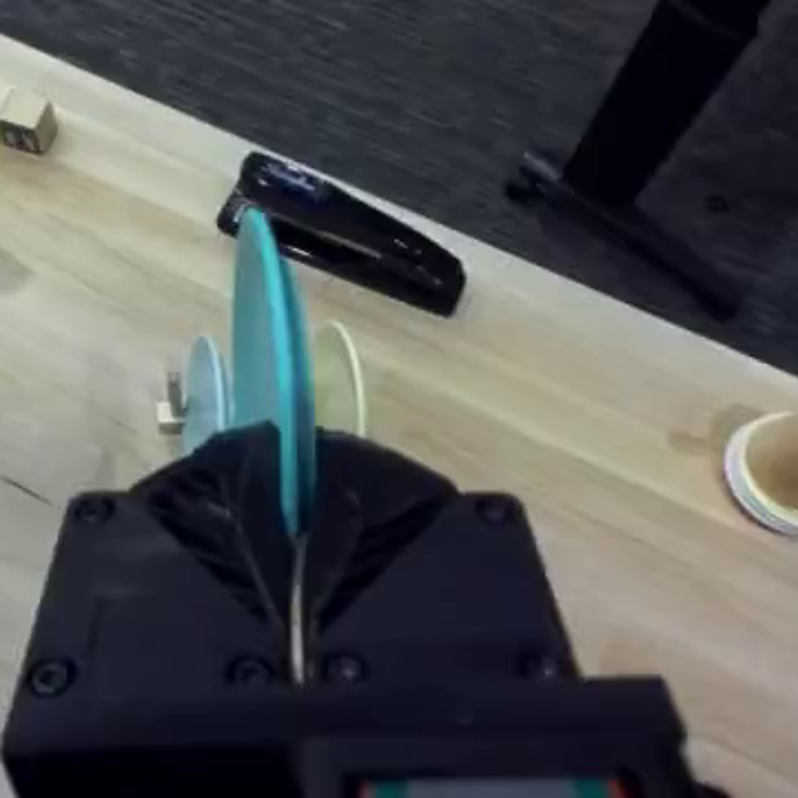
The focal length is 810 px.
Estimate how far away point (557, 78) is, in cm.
189.9
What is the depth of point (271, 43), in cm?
188.6
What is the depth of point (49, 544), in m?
0.494
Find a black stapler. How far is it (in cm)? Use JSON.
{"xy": [335, 233], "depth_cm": 56.2}
